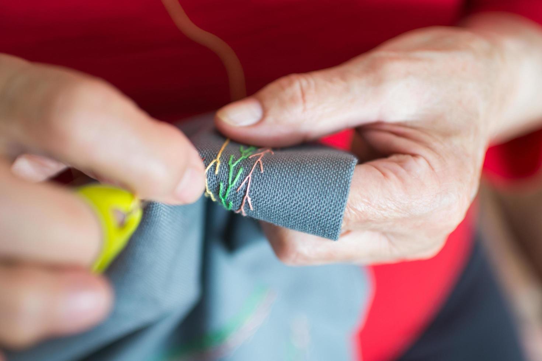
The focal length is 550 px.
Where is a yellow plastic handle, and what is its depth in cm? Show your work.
Location: (112, 219)
Endpoints: (108, 266), (110, 185)
Size in the image = √((110 - 108)² + (266 - 185)²) = 81 px
True size ≈ 2.9 cm
Depth = focal length × true size / size in the image = 550 × 2.9 / 81 = 19.7 cm
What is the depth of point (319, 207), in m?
0.24
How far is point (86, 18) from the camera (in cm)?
28.4
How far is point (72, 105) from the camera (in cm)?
17.2
